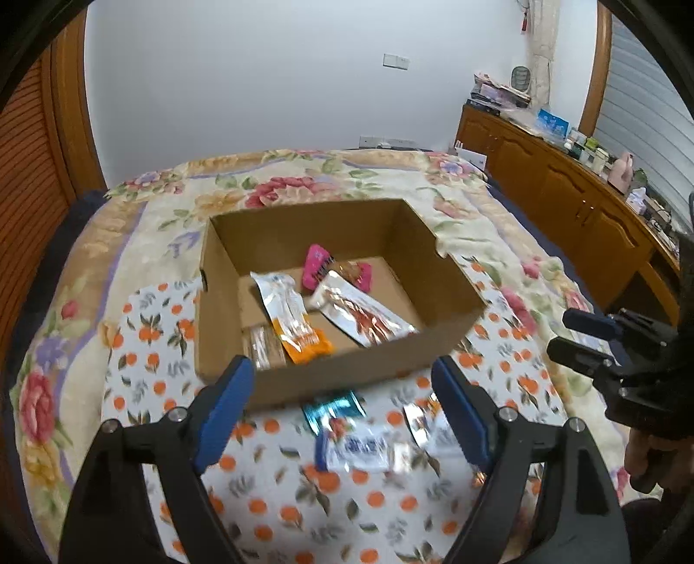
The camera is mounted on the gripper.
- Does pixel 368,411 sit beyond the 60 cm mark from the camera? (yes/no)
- No
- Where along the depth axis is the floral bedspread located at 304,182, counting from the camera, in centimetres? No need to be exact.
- About 75 cm
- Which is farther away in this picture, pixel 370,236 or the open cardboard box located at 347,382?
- Pixel 370,236
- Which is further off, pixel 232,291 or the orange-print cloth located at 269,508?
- Pixel 232,291
